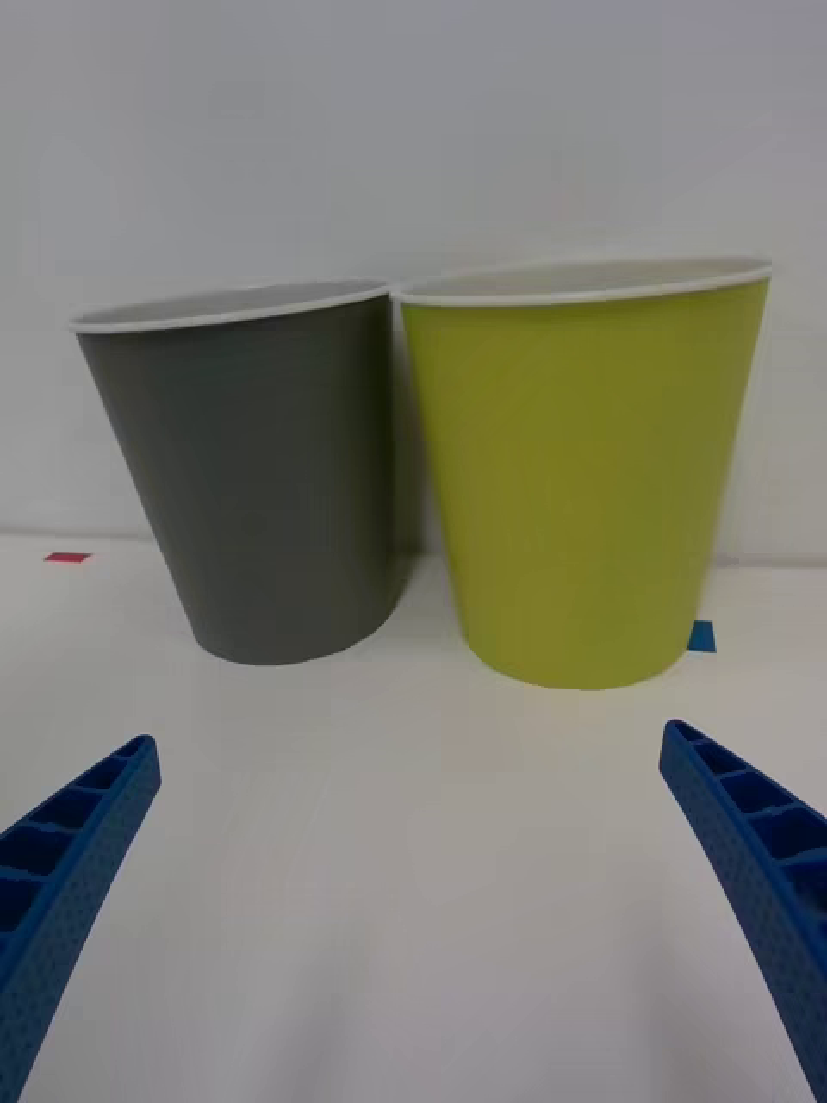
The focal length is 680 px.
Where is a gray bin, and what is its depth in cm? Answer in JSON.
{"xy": [262, 461], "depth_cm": 39.0}
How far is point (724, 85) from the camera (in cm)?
39.1
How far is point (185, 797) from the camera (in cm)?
36.1
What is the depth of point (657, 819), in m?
0.322
